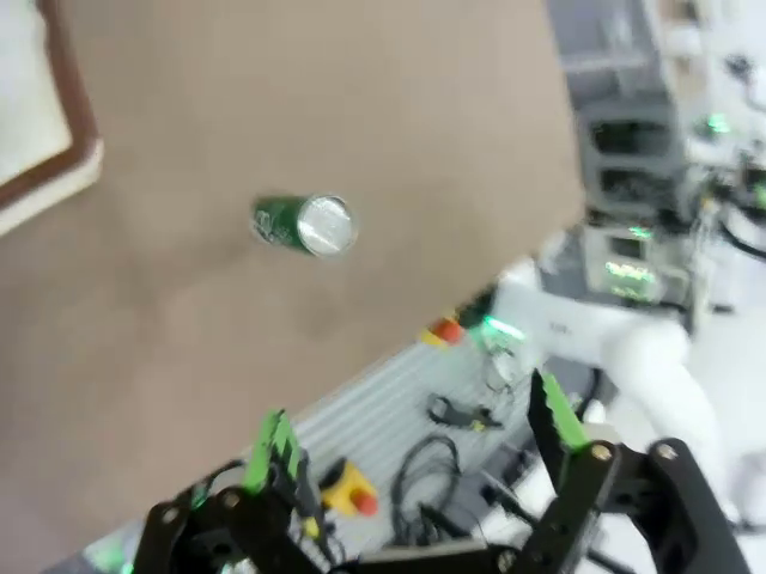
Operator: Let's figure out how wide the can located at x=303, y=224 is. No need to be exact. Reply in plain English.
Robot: Looks like 47 mm.
